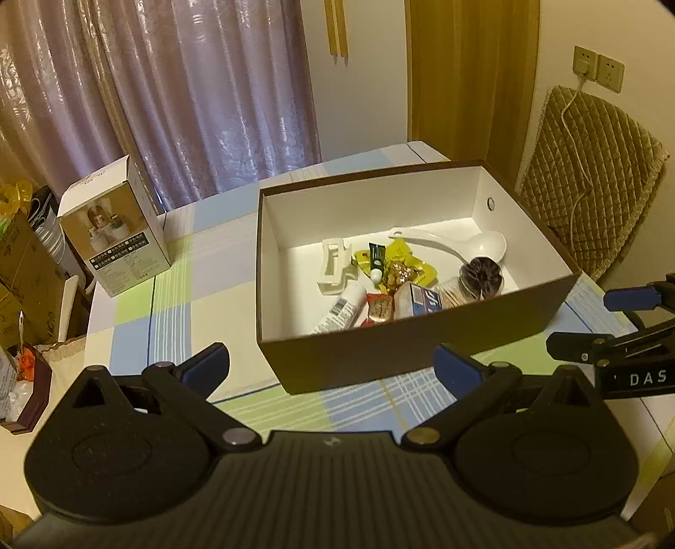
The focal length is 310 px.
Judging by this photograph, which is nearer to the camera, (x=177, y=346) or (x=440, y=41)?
(x=177, y=346)

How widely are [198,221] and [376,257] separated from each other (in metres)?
0.369

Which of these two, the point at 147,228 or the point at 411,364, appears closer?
the point at 411,364

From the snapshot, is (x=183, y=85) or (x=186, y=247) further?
(x=183, y=85)

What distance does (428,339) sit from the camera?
0.935 ft

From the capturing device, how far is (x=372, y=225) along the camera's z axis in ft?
1.610

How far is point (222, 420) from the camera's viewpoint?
0.213 feet

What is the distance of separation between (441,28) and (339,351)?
73.3 centimetres

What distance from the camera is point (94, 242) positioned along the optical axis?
15.17 inches

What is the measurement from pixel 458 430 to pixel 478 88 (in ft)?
2.957

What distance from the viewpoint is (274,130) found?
141.4 centimetres

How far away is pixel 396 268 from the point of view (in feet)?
1.390

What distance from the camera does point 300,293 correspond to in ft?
1.427

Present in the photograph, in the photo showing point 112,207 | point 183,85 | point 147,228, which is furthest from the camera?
point 183,85

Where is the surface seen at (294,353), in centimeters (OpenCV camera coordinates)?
(-3.3, 7.4, 26.8)

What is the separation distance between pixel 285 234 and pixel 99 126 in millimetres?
1189

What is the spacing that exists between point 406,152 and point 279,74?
0.900 m

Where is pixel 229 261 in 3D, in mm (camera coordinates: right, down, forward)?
(-168, -14, 497)

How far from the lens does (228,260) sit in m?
0.497

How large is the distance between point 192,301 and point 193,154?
3.815 ft

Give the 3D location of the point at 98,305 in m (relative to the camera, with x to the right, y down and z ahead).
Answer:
(-0.418, 0.065, 0.448)

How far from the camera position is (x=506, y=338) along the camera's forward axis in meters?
0.327

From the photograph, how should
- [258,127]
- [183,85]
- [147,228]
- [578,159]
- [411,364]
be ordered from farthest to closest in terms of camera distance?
[258,127]
[183,85]
[578,159]
[147,228]
[411,364]
